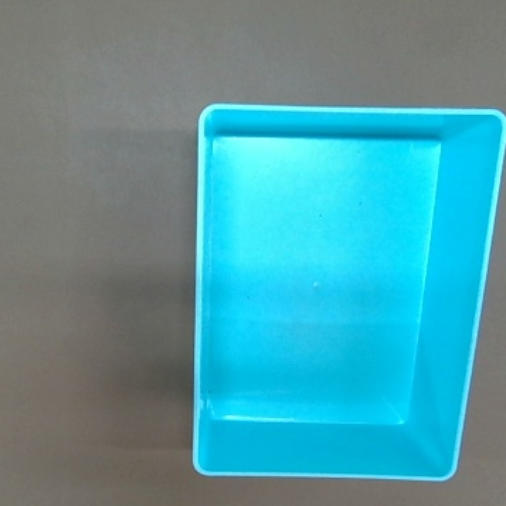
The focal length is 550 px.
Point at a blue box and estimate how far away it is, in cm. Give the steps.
Location: (346, 217)
Edge pixels: (197, 288), (483, 295)
Size in pixels = sqrt((483 - 197)^2 + (295 - 288)^2) = 286 px
Physical size ≈ 26.0 cm
Depth = focal length * physical size / size in pixels = 550 * 26.0 / 286 = 50.0 cm
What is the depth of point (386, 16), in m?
0.497
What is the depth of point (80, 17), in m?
0.502
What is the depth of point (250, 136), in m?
0.526
